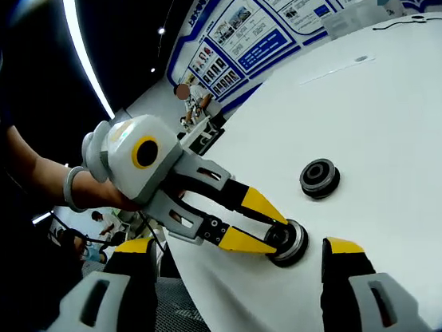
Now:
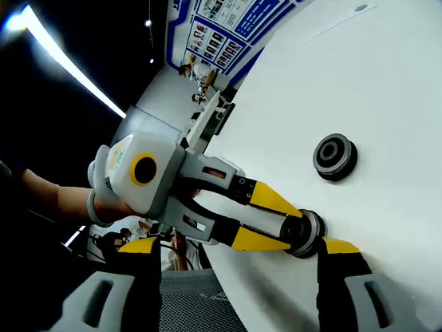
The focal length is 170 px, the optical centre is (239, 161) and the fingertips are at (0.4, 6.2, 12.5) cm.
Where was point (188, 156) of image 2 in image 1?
[185, 155]
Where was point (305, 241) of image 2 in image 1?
[288, 247]
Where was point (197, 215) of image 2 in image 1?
[185, 212]
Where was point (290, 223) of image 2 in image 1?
[276, 229]
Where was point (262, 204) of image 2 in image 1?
[253, 208]
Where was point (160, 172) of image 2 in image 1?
[159, 160]
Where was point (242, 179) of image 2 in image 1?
[235, 183]
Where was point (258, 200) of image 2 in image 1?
[248, 204]
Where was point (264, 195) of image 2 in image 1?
[255, 200]
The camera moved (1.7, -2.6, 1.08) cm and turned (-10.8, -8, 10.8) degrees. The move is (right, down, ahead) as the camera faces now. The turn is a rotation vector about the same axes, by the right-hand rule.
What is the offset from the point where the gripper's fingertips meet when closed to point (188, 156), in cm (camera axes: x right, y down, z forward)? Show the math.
Same point in image 1: (185, 155)
Lens distortion: small
Corrected for the turn = (185, 155) rotated by (10.8, 8, -10.8) degrees = (206, 131)
Shift in y = 131 - 156 = -25 px
Pixels from centre = 131 - 161 = -30 px
Depth = (focal length · move down - pixels from centre · move ahead) / shift = (170 · (-2.6) - (-30) · 1.08) / (-25) = (-442 - (-32.4)) / (-25) = -409.6 / (-25) = 16.4 cm
Right of the camera ≈ -5.1 cm
Down from the camera ≈ -0.5 cm
Offset = (right, down, depth) - fingertips = (-5.1, -0.5, 16.4) - (0.4, 6.2, 12.5) = (-5.5, -6.7, 3.9) cm
Is that point where the fingertips would close? no
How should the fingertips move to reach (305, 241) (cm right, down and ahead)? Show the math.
Same point in image 1: (288, 247)
Lens distortion: large, but it has little effect on this depth
Corrected for the turn = (288, 247) rotated by (10.8, 8, -10.8) degrees = (323, 201)
Shift in y = 201 - 241 = -40 px
Pixels from centre = 201 - 161 = 40 px
Depth = (focal length · move down - pixels from centre · move ahead) / shift = (170 · (-2.6) - 40 · 1.08) / (-40) = (-442 - 43.2) / (-40) = -485.2 / (-40) = 12.1 cm
Right of the camera ≈ 5.5 cm
Down from the camera ≈ 6.6 cm
Offset = (right, down, depth) - fingertips = (5.5, 6.6, 12.1) - (0.4, 6.2, 12.5) = (5.1, 0.4, -0.4) cm
Is that point where the fingertips would close? no
